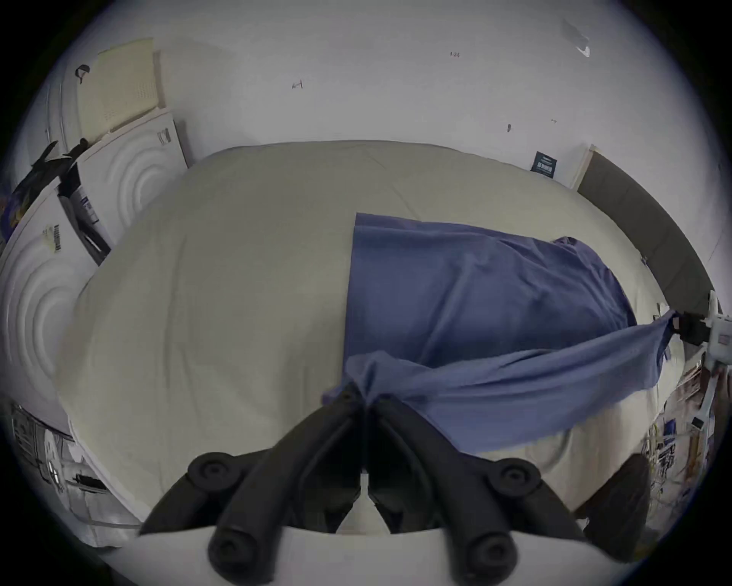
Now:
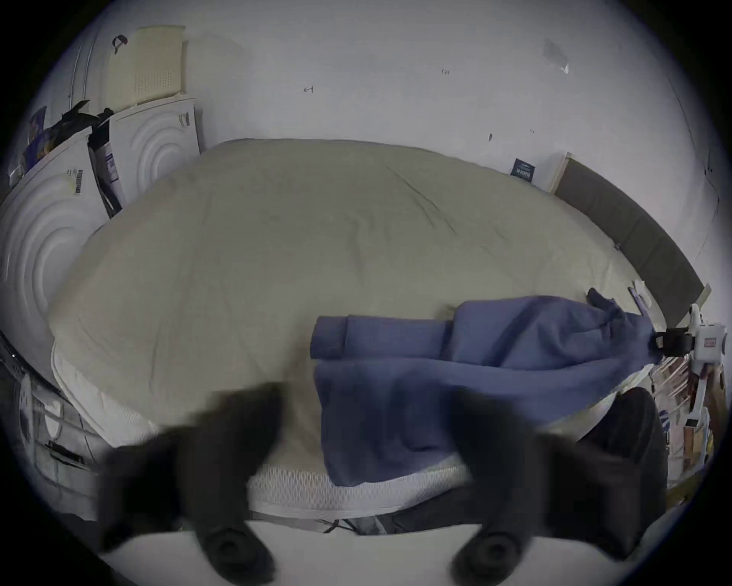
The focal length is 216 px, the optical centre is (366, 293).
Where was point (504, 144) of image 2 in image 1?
[524, 136]
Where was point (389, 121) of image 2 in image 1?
[392, 114]
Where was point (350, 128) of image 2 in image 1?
[348, 126]
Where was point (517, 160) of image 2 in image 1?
[538, 153]
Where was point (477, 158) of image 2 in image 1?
[494, 153]
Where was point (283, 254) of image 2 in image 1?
[257, 384]
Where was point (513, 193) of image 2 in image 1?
[540, 204]
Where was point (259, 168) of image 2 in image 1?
[236, 204]
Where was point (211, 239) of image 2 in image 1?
[181, 344]
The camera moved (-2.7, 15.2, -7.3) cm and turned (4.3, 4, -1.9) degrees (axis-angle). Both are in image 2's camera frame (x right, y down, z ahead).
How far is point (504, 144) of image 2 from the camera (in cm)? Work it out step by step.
Match in image 1: (524, 136)
Lens distortion: too large to triangulate
Depth by eye ≈ 87.7 cm
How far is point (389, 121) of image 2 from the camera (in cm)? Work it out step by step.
Match in image 1: (392, 114)
Lens distortion: too large to triangulate
Depth by eye ≈ 84.3 cm
